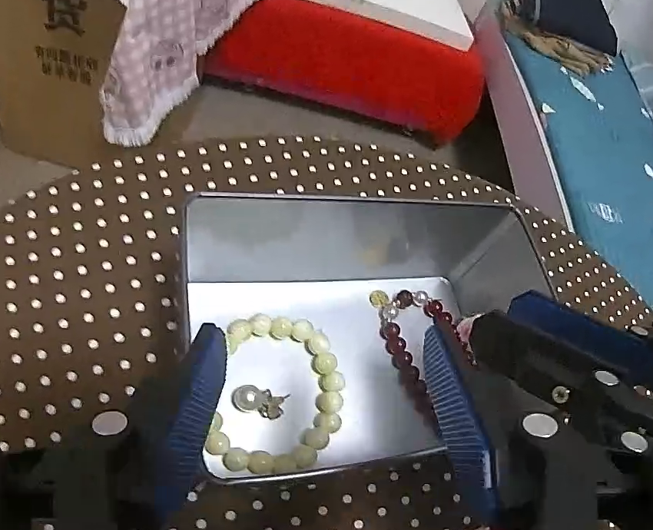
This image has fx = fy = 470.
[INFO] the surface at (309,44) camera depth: 1.128 m
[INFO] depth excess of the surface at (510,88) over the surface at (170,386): 1.018 m
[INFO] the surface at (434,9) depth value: 1.153 m
